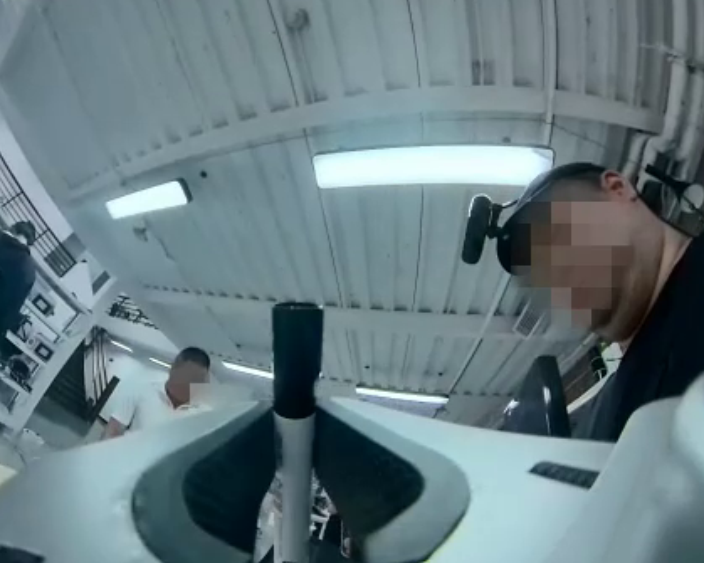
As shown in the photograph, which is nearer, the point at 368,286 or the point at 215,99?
the point at 215,99

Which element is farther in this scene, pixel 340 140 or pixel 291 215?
pixel 291 215

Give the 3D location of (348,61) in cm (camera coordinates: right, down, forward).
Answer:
(4.6, -117.7, 111.7)

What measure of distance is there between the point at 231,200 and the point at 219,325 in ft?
7.806

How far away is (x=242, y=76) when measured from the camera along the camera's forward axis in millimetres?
1165

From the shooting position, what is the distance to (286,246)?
216.9cm

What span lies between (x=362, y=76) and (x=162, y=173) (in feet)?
5.878

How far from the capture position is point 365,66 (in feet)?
3.723

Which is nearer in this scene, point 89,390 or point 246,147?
point 246,147

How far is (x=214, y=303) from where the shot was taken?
9.544 ft

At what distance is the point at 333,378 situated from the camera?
415.1 cm

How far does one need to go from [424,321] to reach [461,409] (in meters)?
2.805

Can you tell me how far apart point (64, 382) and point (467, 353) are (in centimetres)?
756.9

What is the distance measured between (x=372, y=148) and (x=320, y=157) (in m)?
0.261

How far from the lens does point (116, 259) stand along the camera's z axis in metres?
2.681

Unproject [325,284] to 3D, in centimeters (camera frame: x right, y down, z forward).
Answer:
(-25.8, 3.3, 247.3)

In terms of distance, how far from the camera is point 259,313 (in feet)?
9.258

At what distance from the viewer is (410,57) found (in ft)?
3.563

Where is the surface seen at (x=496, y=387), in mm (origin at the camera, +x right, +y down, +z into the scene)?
(2191, 1544, 3576)

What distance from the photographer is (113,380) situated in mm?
4006

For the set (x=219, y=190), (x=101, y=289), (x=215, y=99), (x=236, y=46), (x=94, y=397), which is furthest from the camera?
(x=94, y=397)

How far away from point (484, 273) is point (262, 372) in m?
3.093

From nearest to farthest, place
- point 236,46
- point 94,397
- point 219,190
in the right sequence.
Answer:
point 236,46 < point 219,190 < point 94,397
